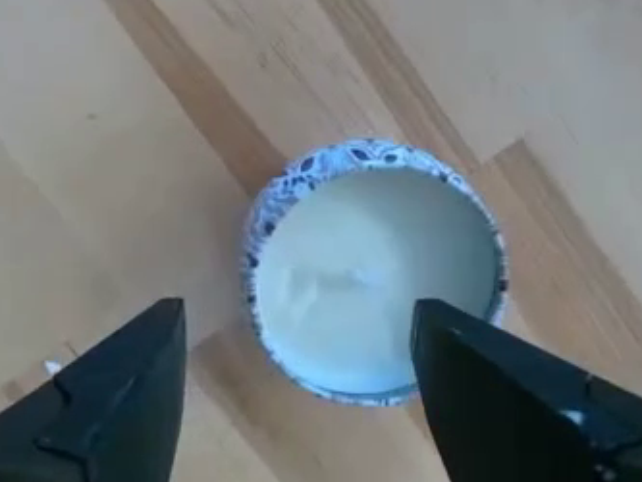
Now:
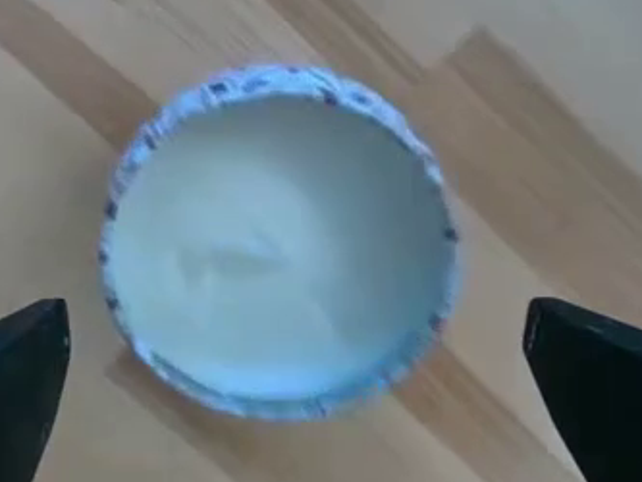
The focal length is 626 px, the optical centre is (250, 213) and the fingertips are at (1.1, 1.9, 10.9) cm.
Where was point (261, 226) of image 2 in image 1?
[364, 260]
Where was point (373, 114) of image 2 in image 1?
[467, 193]
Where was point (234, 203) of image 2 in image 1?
[350, 239]
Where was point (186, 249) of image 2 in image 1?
[302, 268]
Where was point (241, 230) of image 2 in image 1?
[349, 260]
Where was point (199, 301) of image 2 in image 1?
[311, 308]
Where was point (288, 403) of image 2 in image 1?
[362, 395]
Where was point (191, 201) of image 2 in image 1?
[321, 233]
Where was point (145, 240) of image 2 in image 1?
[283, 255]
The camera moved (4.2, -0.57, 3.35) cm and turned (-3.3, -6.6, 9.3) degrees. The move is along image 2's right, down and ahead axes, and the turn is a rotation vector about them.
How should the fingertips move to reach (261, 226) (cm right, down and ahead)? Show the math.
Match in image 1: (364, 260)
Lens distortion: small
Corrected for the turn = (364, 260) rotated by (3.3, 6.6, -9.3) degrees = (443, 199)
Parallax in x = 443 - 261 = 182 px
Pixels from centre = 443 - 250 = 193 px
Depth = (focal length × move right - pixels from centre × move ahead) / parallax = (626 × 4.2 - 193 × 3.35) / 182 = (2629.2 - 646.55) / 182 = 1982.65 / 182 = 10.9 cm
Right of the camera = (x - centre x) × depth / focal length = (261 - 250) × 10.9 / 626 = 0.2 cm
Down from the camera = (y - centre y) × depth / focal length = (226 - 213) × 10.9 / 626 = 0.2 cm
Offset = (right, down, depth) - fingertips = (0.2, 0.2, 10.9) - (1.1, 1.9, 10.9) = (-0.9, -1.7, 0.0) cm
Would the fingertips close on that exact spot? maybe
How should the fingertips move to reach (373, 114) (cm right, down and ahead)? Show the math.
Match in image 1: (467, 193)
Lens distortion: small
Corrected for the turn = (467, 193) rotated by (3.3, 6.6, -9.3) degrees = (543, 112)
Parallax in x = 543 - 373 = 170 px
Pixels from centre = 543 - 250 = 293 px
Depth = (focal length × move right - pixels from centre × move ahead) / parallax = (626 × 4.2 - 293 × 3.35) / 170 = (2629.2 - 981.55) / 170 = 1647.65 / 170 = 9.7 cm
Right of the camera = (x - centre x) × depth / focal length = (373 - 250) × 9.7 / 626 = 1.9 cm
Down from the camera = (y - centre y) × depth / focal length = (114 - 213) × 9.7 / 626 = -1.5 cm
Offset = (right, down, depth) - fingertips = (1.9, -1.5, 9.7) - (1.1, 1.9, 10.9) = (0.8, -3.4, -1.2) cm
Would the fingertips close on that exact spot? no
